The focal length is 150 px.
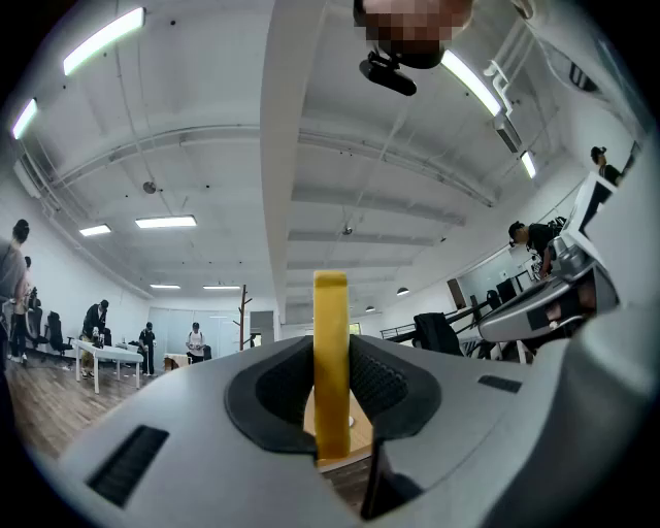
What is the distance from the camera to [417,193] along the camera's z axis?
322.7 cm

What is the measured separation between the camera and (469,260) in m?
4.711

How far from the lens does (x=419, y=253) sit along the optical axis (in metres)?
6.220

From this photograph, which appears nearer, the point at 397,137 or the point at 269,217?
the point at 269,217

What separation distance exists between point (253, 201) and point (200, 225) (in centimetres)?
155.5

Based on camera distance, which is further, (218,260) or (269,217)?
(218,260)

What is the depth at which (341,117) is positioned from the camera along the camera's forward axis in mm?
1591

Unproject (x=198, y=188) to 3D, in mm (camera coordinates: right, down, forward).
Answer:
(-2442, -1379, 2237)

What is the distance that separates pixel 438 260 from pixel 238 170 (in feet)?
24.068

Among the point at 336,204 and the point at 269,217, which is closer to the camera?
the point at 269,217

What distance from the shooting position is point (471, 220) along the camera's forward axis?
428.7cm

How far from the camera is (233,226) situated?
3.322 meters

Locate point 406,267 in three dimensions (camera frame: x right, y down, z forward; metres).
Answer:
(3.788, 0.280, 7.157)

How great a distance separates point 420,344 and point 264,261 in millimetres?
4795

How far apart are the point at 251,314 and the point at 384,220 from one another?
18.751ft

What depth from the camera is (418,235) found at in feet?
16.343

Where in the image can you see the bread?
(332,361)

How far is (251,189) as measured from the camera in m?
2.599
